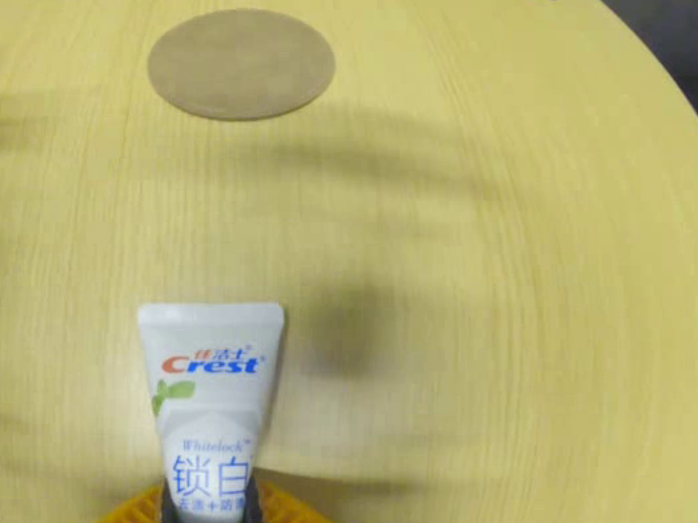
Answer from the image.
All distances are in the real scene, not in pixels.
[INFO] distance the spot at (441, 493) to the spot at (12, 486): 0.164 metres.
[INFO] distance camera to the spot at (472, 290): 0.159 metres.
[INFO] the spot at (339, 256) observed depth: 0.152 metres.
